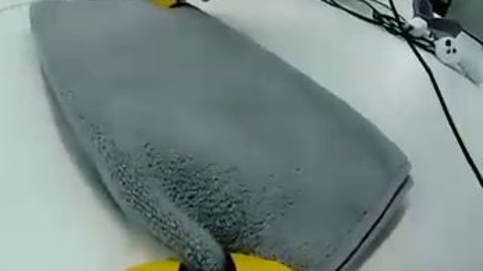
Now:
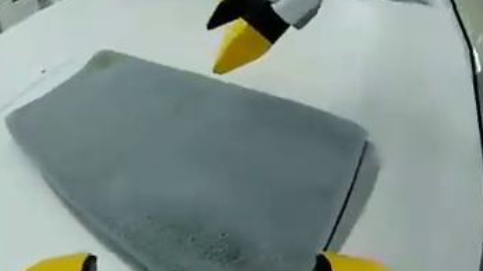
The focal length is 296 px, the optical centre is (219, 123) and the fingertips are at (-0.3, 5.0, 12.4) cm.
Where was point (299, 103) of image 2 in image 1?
[350, 107]
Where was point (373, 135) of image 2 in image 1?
[413, 172]
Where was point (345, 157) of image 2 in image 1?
[383, 179]
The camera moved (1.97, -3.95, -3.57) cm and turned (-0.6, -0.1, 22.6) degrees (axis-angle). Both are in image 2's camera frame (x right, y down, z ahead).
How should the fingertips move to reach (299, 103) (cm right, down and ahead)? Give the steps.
In image 1: (350, 107)
Lens distortion: too large to triangulate
Depth by eye ≈ 28.2 cm
Right of the camera ≈ 7.9 cm
Down from the camera ≈ -2.0 cm
From the fingertips = (right, down, depth) - fingertips = (7.9, -2.0, 28.2) - (-0.3, 5.0, 12.4) = (8.2, -7.0, 15.8) cm
Between the fingers? no
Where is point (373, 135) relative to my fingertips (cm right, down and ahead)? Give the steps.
In image 1: (413, 172)
Lens distortion: too large to triangulate
Depth by eye ≈ 23.8 cm
Right of the camera ≈ 13.8 cm
Down from the camera ≈ 1.1 cm
From the fingertips = (right, down, depth) - fingertips = (13.8, 1.1, 23.8) - (-0.3, 5.0, 12.4) = (14.1, -3.9, 11.4) cm
Between the fingers? no
